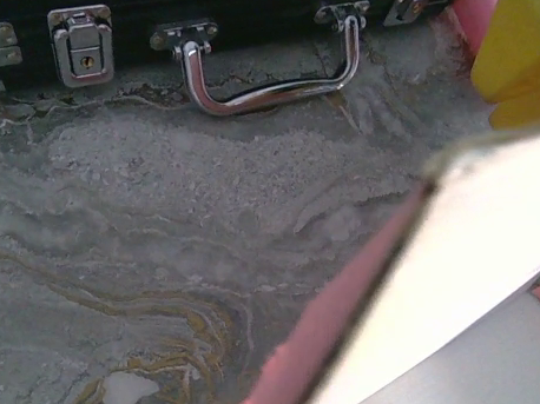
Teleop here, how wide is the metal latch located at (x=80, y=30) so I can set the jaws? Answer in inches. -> It measures about 1.0 in.
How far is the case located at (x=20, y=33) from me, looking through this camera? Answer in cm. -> About 19.2 cm from the camera.
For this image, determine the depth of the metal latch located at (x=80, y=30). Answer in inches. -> Estimated at 7.7 in.
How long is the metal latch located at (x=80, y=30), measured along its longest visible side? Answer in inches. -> Around 1.4 in, longest side.
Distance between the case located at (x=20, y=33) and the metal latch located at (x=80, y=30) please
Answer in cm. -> That's roughly 2.5 cm.
